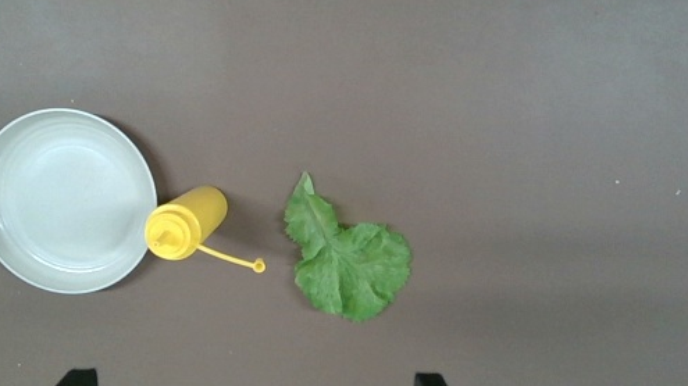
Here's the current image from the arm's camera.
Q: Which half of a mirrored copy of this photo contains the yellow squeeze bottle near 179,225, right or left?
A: Right
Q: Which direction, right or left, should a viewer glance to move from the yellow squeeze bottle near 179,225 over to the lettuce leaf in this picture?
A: Right
